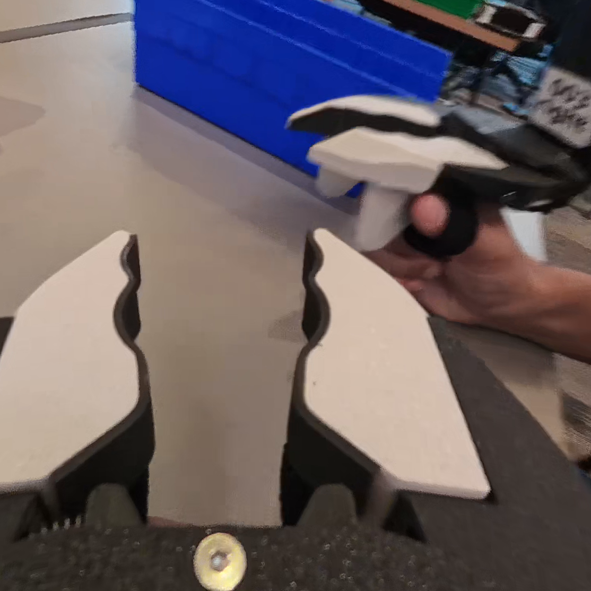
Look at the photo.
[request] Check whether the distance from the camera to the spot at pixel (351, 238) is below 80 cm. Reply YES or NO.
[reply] YES.
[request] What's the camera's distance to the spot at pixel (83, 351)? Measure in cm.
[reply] 7.7 cm from the camera.
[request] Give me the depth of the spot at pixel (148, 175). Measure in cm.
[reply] The spot at pixel (148, 175) sits about 32.1 cm away.
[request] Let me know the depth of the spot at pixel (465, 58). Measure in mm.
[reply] Around 1685 mm.
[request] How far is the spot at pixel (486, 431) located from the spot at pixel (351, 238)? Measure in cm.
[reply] ~29.6 cm
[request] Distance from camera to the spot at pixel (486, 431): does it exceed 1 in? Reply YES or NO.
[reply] YES.
